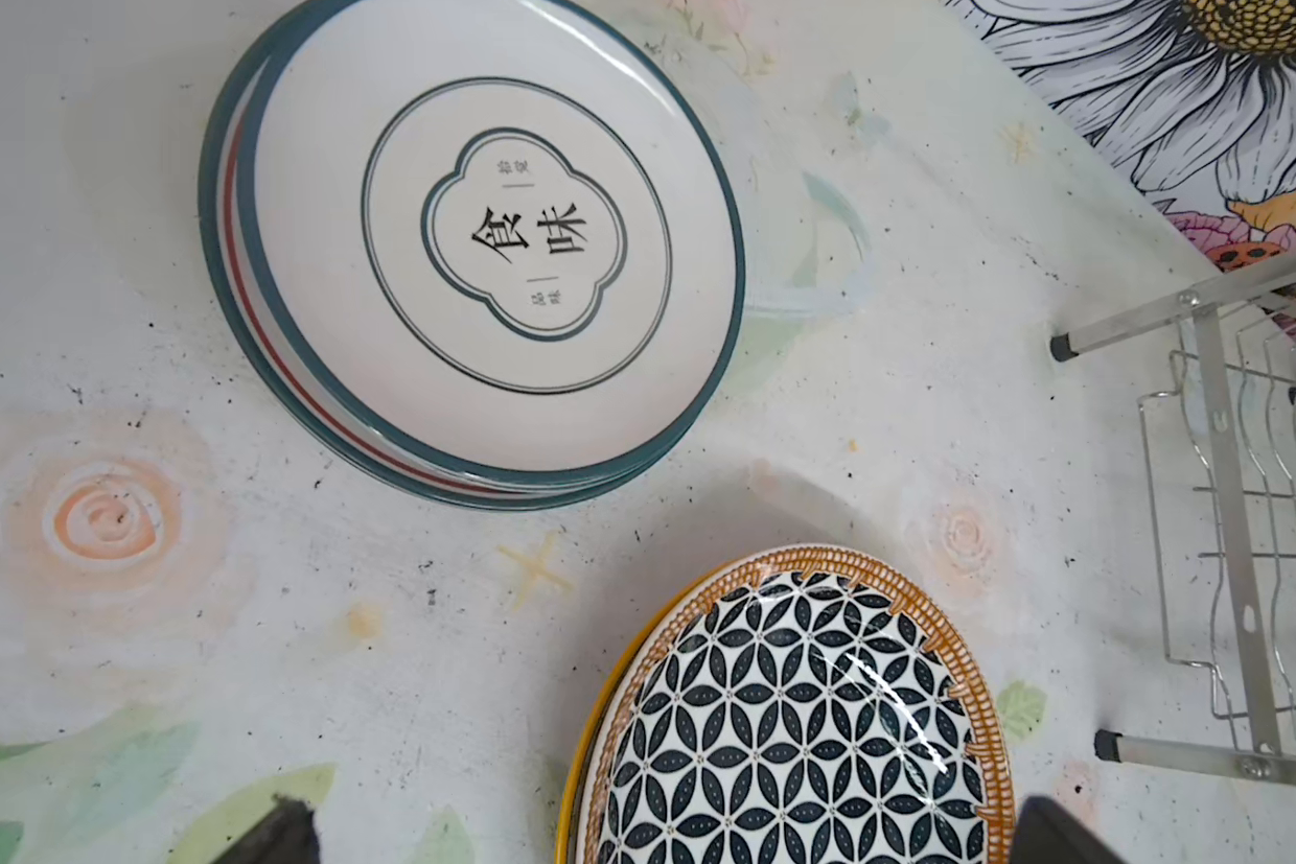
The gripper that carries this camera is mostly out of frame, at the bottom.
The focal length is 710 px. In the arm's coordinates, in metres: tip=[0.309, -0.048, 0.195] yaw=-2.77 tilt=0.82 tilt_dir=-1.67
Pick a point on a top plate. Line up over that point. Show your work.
Top plate: pixel (488, 212)
Spot straight below the gripper: (434, 715)
Offset right in the picture ≈ 0.001 m
Offset up in the picture ≈ 0.167 m
Picture right, in the arm's axes = (cos(yaw), sin(yaw)) = (cos(-2.77), sin(-2.77)) = (-0.932, -0.363)
Picture up, in the arm's axes = (-sin(yaw), cos(yaw)) = (0.363, -0.932)
Move = offset right × picture right + offset up × picture up = 0.001 × (-0.932, -0.363) + 0.167 × (0.363, -0.932) = (0.060, -0.156) m
Target = tip + move = (0.309, -0.048) + (0.060, -0.156) = (0.369, -0.204) m
Distance to move = √(0.060² + (-0.156)²) = 0.167 m
Lined up already (within 0.02 m)? 0.167 ≥ 0.02, so no
